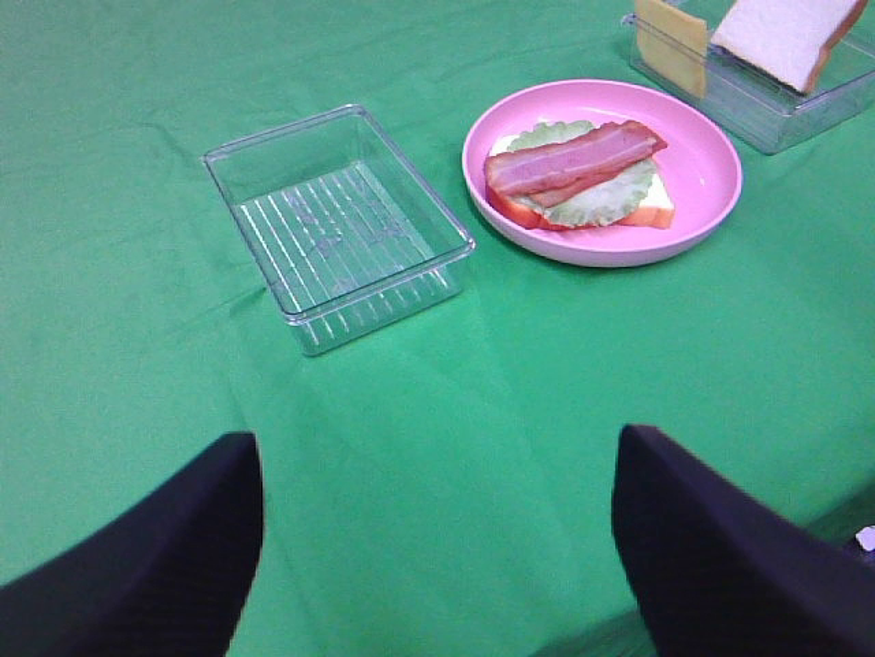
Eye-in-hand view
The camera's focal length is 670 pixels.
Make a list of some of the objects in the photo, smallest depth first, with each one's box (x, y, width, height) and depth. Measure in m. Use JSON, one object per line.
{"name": "green lettuce leaf", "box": [507, 120, 149, 107], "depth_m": 0.498}
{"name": "bread slice", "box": [485, 174, 190, 57], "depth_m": 0.500}
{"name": "bacon slice", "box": [485, 120, 182, 87], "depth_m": 0.505}
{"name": "clear plastic basket", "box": [204, 105, 270, 250], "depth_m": 0.513}
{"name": "pink plate", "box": [462, 79, 280, 188], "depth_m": 0.539}
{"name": "clear plastic basket", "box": [623, 0, 252, 153], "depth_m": 0.550}
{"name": "yellow cheese slice", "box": [634, 0, 74, 97], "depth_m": 0.604}
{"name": "bread slice", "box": [711, 0, 156, 93], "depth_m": 0.609}

